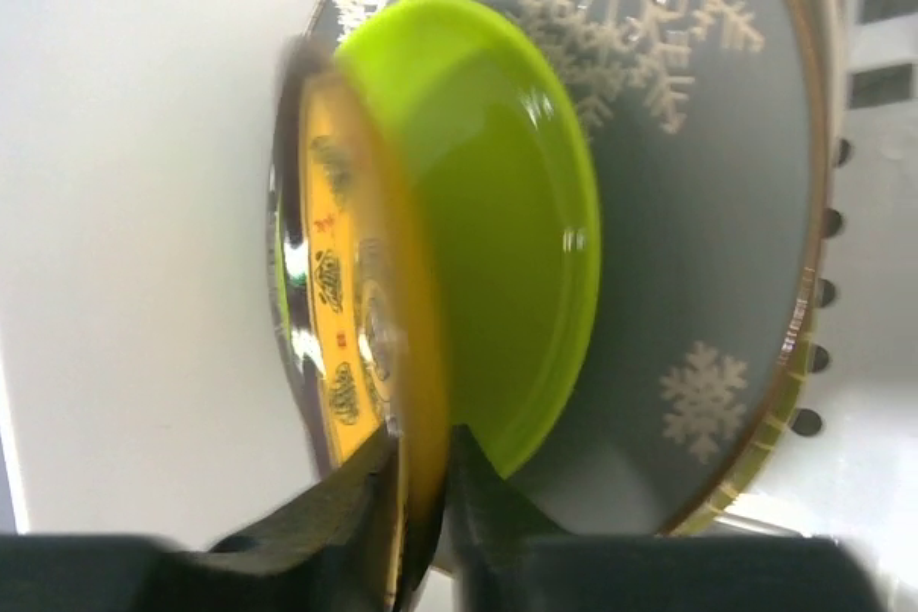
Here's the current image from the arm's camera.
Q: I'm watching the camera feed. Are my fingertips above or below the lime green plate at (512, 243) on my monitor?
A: Below
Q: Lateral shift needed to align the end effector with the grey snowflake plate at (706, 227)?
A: Right: 59 millimetres
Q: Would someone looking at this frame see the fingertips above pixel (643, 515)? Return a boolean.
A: True
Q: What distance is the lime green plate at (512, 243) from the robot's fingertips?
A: About 56 millimetres
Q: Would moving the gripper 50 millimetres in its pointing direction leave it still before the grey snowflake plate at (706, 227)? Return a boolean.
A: False
